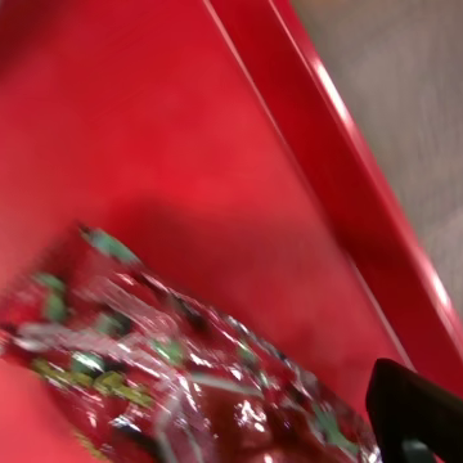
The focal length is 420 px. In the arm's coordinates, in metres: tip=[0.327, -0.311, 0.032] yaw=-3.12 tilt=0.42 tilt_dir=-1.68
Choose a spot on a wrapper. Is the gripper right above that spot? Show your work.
Wrapper: at (175, 390)
Spot straight below the gripper: (162, 344)
Offset right in the image ≈ 0.004 m
Offset up in the image ≈ -0.014 m
Image right, in the arm's axes = (cos(yaw), sin(yaw)) = (cos(-3.12), sin(-3.12)) = (-1.000, -0.022)
Image up, in the arm's axes = (-sin(yaw), cos(yaw)) = (0.022, -1.000)
Move = offset right × image right + offset up × image up = 0.004 × (-1.000, -0.022) + (-0.014) × (0.022, -1.000) = (-0.004, 0.014) m
Goal = tip + move = (0.327, -0.311) + (-0.004, 0.014) = (0.323, -0.297) m
Distance to move = √((-0.004)² + 0.014²) = 0.015 m
Lined up (within 0.02 m)? 0.015 < 0.02, so yes
